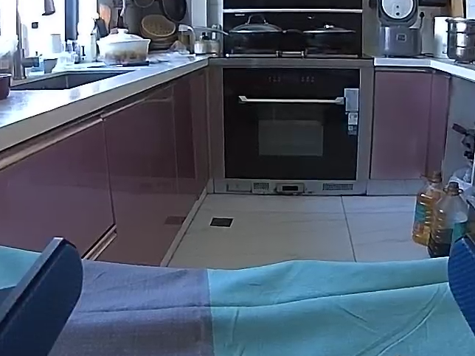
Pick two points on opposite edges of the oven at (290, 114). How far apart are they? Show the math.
Real size ≈ 72.6 cm
Edge pixels: (289, 193), (291, 59)
Size in pixels = √((291 − 289)² + (193 − 59)²) = 134 px
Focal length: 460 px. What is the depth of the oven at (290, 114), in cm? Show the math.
Distance from the camera = focal length × real size ÷ size in pixels = 460 × 72.6 ÷ 134 = 249.2 cm
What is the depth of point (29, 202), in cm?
76.0
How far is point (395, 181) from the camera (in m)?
2.404
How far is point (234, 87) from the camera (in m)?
2.383
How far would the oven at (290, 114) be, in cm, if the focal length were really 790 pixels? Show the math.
Distance from the camera = focal length × real size ÷ size in pixels = 790 × 72.6 ÷ 134 = 428.0 cm
